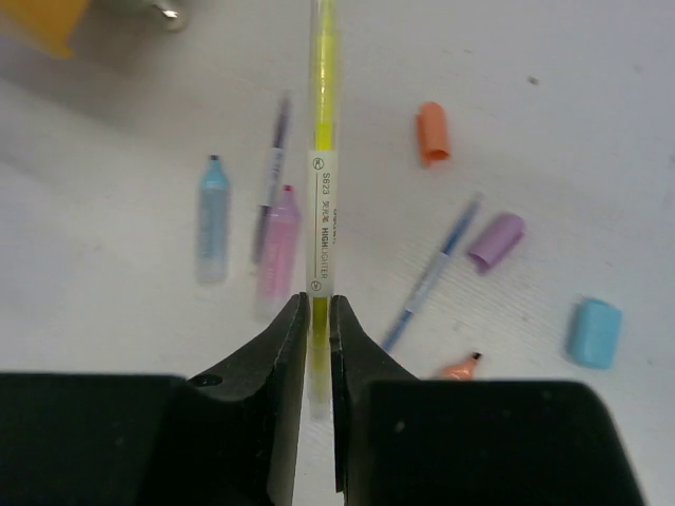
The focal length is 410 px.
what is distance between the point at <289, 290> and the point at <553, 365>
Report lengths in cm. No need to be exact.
19cm
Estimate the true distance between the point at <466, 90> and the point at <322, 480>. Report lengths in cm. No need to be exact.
31cm
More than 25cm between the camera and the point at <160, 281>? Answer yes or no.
yes
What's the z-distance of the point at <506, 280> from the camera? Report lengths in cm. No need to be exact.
29cm
